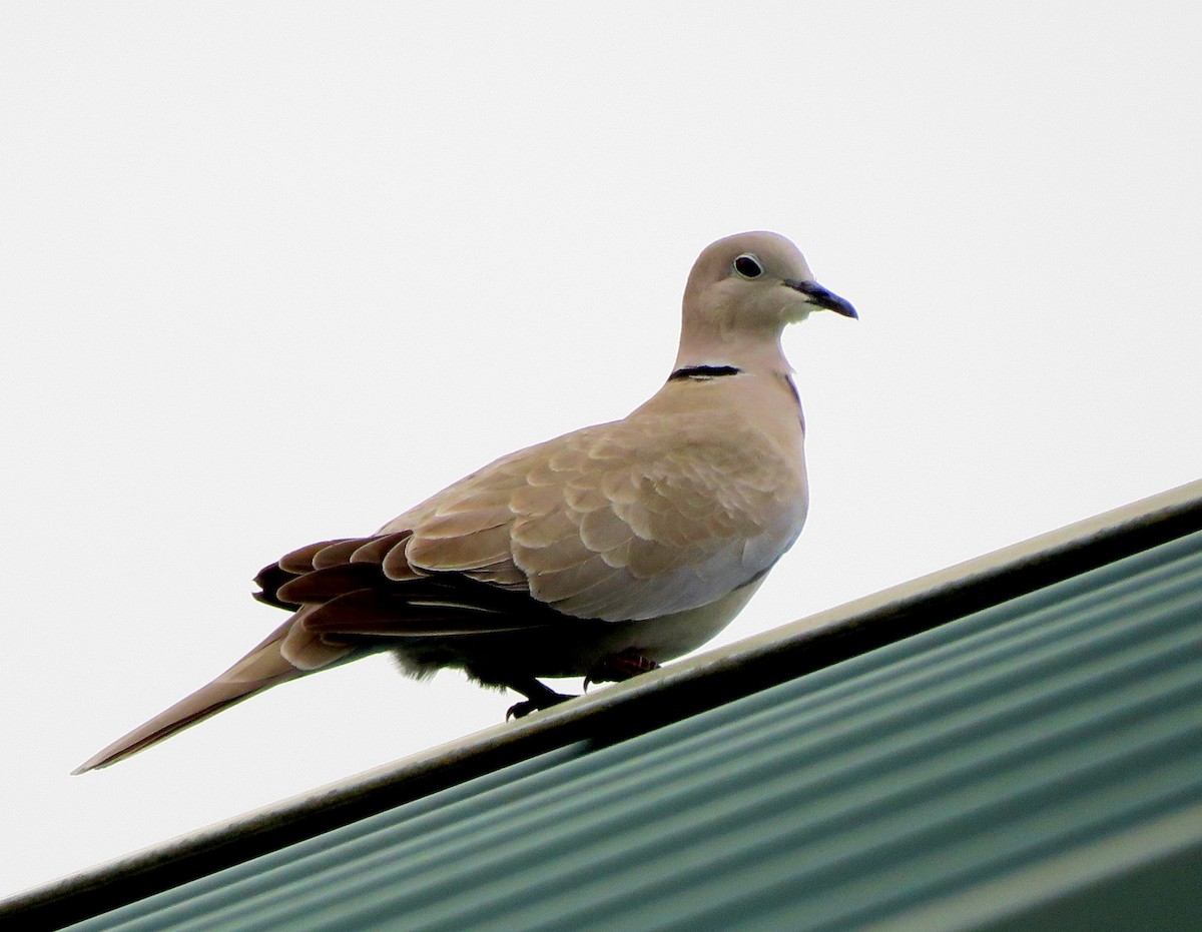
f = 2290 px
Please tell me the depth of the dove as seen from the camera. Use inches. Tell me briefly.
The dove sits 29.5 in from the camera.

